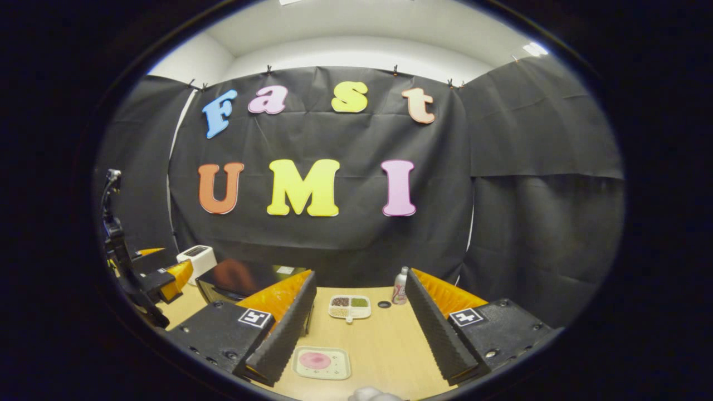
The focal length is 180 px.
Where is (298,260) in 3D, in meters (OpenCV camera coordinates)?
(-0.281, 0.305, 0.781)

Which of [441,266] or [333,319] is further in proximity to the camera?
[441,266]

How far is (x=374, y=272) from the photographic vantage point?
32.08 inches

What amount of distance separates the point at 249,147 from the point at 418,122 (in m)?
0.855

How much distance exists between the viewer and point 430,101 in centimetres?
77.8

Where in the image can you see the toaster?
(195, 259)

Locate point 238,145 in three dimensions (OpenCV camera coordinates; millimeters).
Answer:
(-590, -336, 699)

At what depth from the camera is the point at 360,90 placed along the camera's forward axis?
0.773 m

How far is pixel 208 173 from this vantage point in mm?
646

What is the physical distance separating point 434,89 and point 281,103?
0.870 meters

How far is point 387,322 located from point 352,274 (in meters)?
0.365

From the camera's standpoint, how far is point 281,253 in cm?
75.7

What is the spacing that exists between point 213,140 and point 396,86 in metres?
1.048

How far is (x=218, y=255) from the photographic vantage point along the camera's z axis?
66.3cm

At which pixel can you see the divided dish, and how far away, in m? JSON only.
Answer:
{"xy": [350, 307], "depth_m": 0.556}

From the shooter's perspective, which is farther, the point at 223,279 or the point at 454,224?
the point at 454,224

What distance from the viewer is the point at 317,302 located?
1.936ft

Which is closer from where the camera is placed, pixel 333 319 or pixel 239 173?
pixel 333 319

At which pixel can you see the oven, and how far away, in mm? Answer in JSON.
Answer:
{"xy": [234, 279], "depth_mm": 405}

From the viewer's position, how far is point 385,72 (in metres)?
0.771
